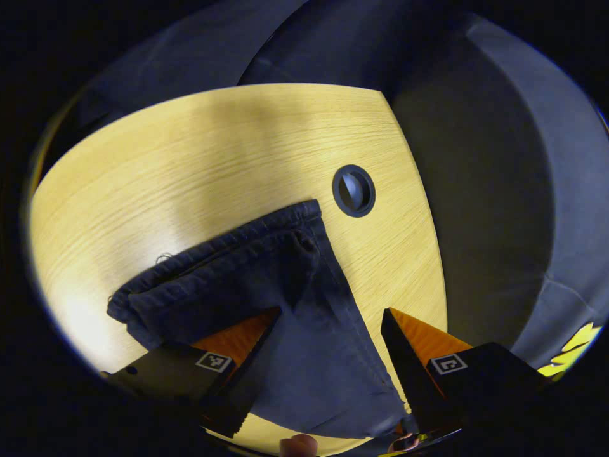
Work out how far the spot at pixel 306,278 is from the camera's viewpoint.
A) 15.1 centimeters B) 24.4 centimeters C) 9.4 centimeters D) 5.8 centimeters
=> A
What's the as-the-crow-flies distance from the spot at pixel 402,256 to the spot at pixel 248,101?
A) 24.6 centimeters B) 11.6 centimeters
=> A
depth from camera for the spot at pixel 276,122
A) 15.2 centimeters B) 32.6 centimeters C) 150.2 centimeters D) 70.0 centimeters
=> A
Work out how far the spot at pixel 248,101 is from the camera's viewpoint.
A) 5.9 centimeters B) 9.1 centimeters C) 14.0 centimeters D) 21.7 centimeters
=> C
